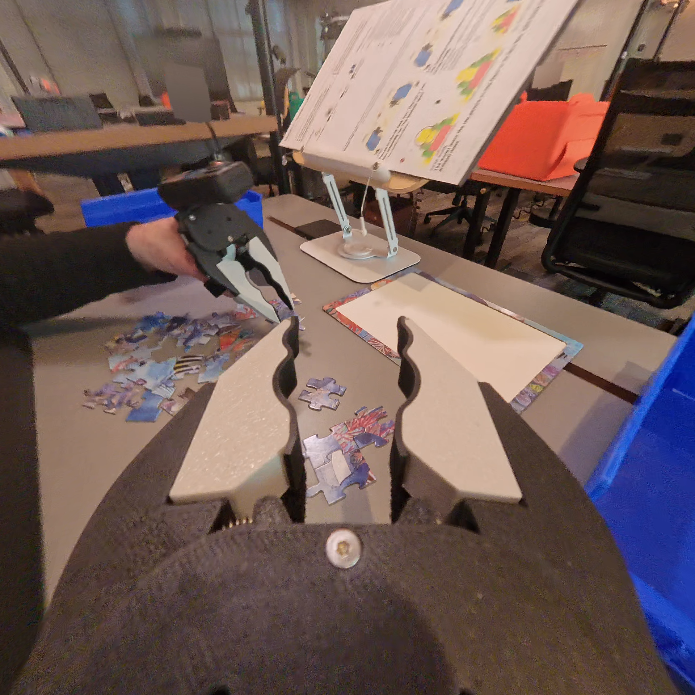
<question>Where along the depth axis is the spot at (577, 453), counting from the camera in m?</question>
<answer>0.277 m or so.</answer>
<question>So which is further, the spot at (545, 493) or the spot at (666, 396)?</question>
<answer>The spot at (666, 396) lies farther out.</answer>
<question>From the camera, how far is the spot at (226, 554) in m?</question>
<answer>Close to 0.049 m.</answer>
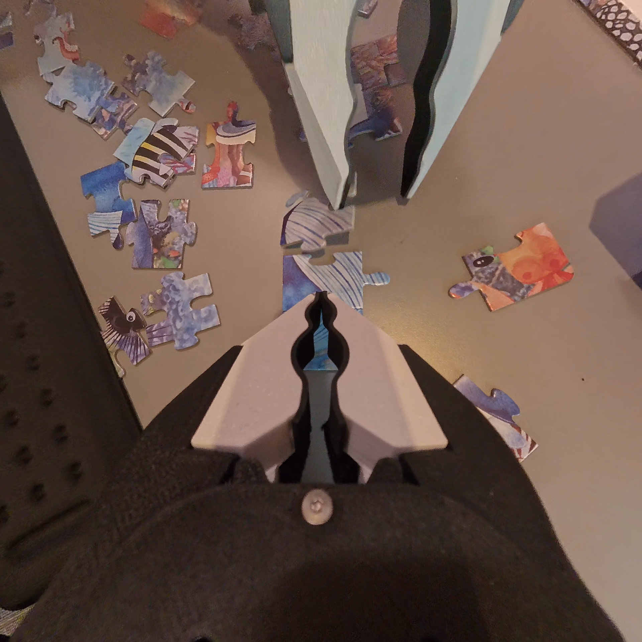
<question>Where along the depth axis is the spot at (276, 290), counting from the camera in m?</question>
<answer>0.162 m or so.</answer>
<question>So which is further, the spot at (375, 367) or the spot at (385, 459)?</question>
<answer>The spot at (375, 367) lies farther out.</answer>
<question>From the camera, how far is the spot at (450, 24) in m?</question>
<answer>Close to 0.090 m.</answer>
